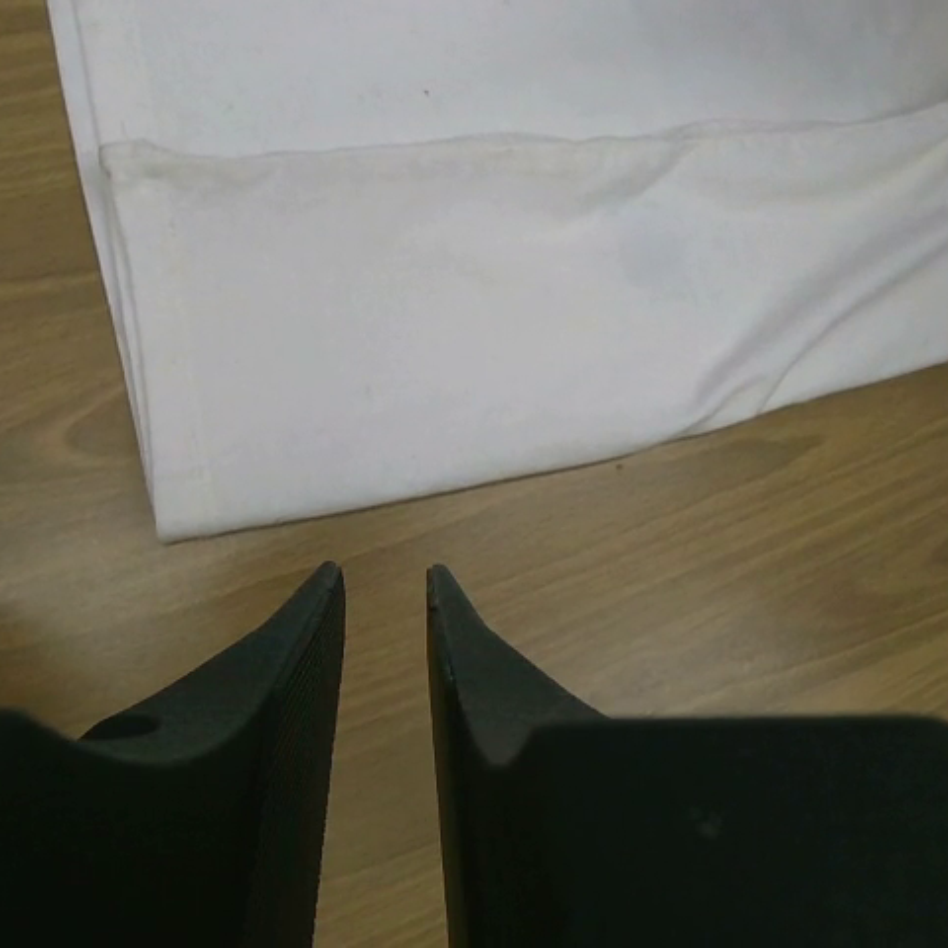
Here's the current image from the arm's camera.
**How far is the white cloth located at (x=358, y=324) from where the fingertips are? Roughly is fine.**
Distance from the claw tips to the white cloth located at (x=358, y=324) is estimated at 15 cm.

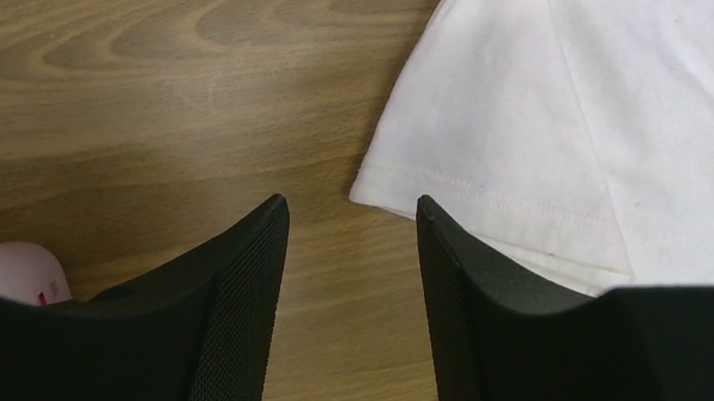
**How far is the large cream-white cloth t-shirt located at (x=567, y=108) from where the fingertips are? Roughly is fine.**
Distance from the claw tips to the large cream-white cloth t-shirt located at (x=567, y=108) is estimated at 12 cm.

